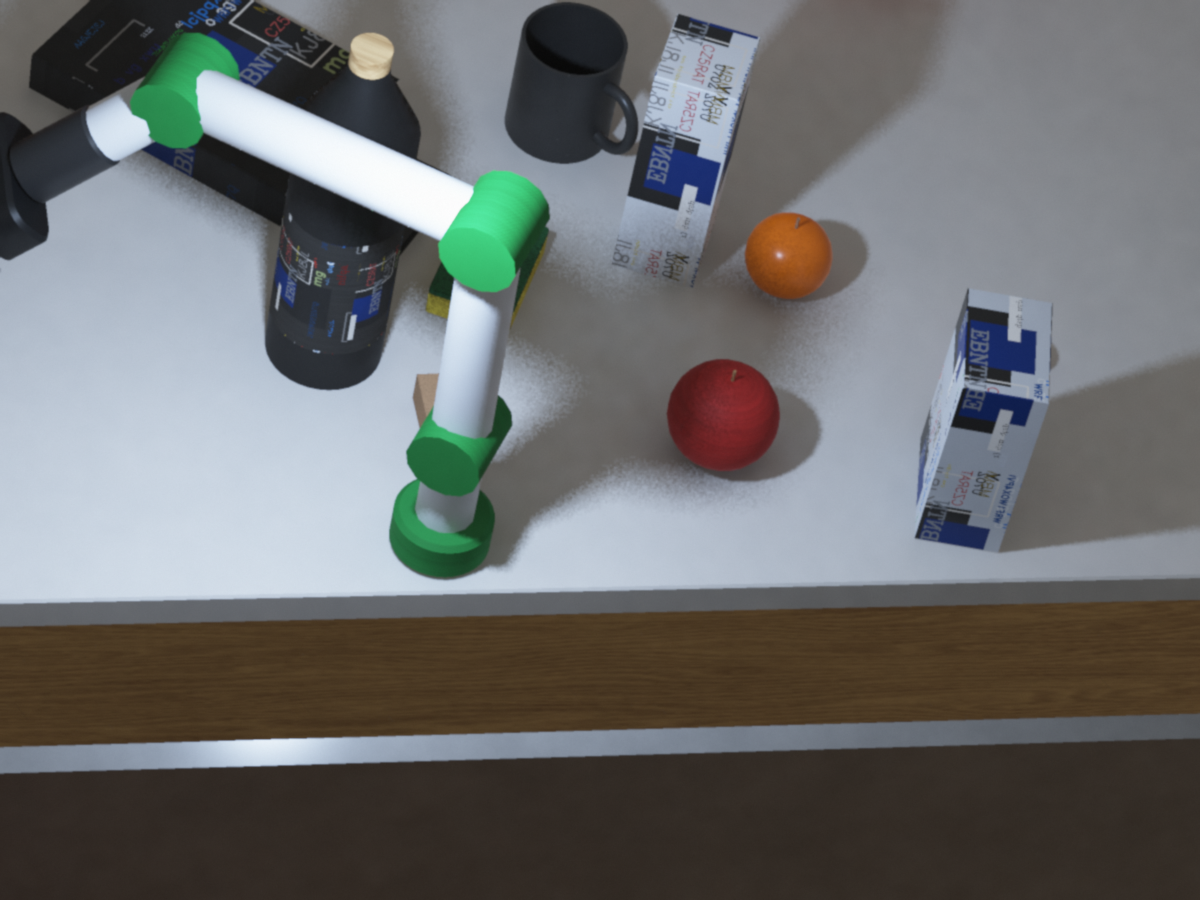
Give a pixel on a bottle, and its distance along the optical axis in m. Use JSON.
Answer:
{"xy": [340, 239], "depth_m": 3.314}

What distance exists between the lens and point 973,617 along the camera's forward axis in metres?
4.51

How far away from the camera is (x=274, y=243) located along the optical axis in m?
3.52

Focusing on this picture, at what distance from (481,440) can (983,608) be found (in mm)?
1368

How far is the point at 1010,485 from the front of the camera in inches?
132.89

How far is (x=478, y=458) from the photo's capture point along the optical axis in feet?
10.63

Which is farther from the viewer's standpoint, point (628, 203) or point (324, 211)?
point (628, 203)

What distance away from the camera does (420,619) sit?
4406 mm

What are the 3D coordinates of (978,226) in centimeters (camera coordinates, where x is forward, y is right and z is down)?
(365.4, 29.8, -17.6)

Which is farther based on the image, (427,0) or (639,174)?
(427,0)

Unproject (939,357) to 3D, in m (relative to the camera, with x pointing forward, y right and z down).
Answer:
(3.554, 0.260, -0.071)

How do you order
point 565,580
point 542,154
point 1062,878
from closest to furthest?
point 1062,878 → point 565,580 → point 542,154

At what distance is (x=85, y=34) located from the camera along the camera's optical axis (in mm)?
3589

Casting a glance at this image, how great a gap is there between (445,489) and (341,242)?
198 millimetres

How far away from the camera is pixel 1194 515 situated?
348.8 cm

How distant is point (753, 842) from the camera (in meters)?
3.04

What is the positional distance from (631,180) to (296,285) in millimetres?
288

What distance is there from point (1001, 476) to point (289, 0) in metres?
0.74
